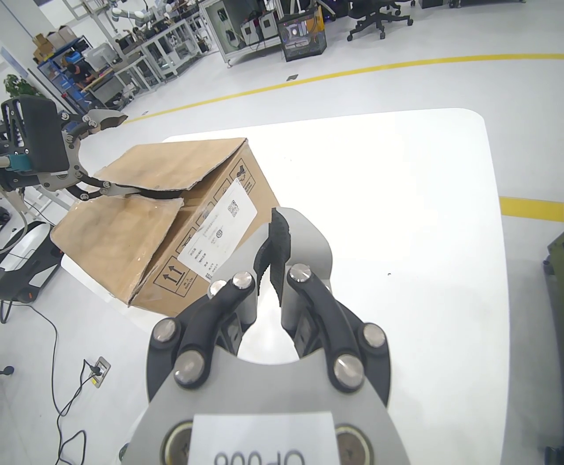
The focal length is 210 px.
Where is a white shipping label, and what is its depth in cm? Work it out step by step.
Pixel: (215, 233)
Edges: (193, 271), (248, 196)
Apparent span = √((248 − 193)² + (271 − 196)²) = 93 px
Physical span ≈ 12.6 cm
Depth = focal length × physical span ÷ apparent span = 210 × 12.6 ÷ 93 = 28.5 cm
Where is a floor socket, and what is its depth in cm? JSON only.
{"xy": [101, 366], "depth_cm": 105.8}
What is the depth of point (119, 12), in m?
3.298
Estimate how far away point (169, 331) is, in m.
0.069
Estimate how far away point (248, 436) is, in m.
0.048
